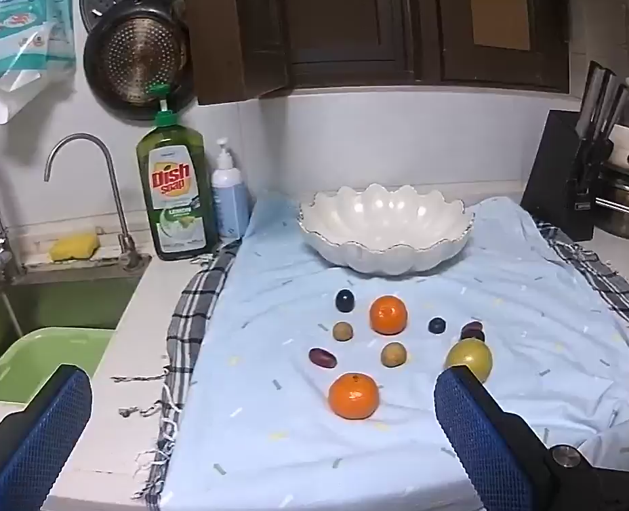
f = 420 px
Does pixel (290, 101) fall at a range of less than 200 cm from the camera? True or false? True
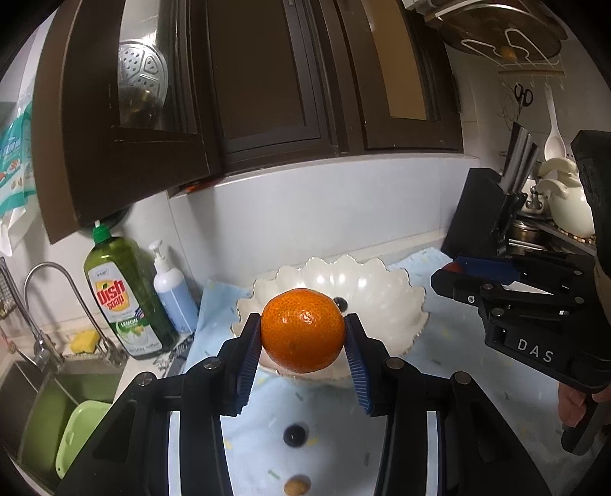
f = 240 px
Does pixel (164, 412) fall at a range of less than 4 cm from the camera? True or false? False
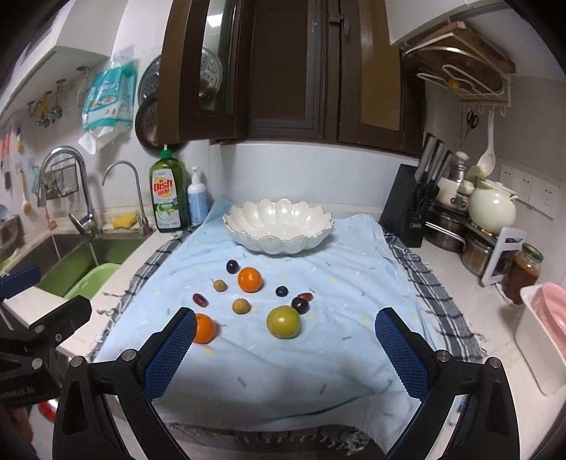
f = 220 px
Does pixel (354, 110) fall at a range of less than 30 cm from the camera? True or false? False
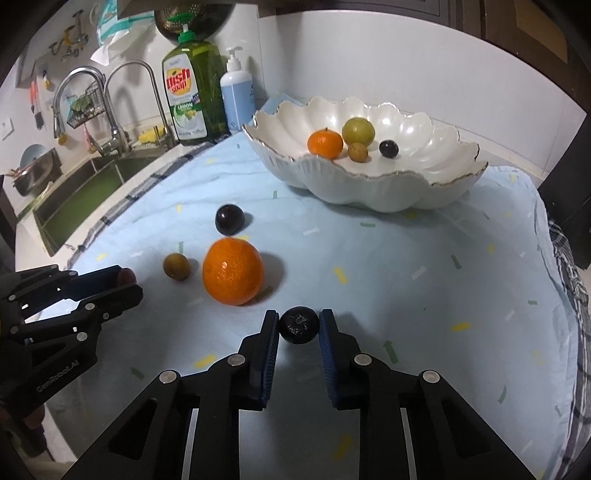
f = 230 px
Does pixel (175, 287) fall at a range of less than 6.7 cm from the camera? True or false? False
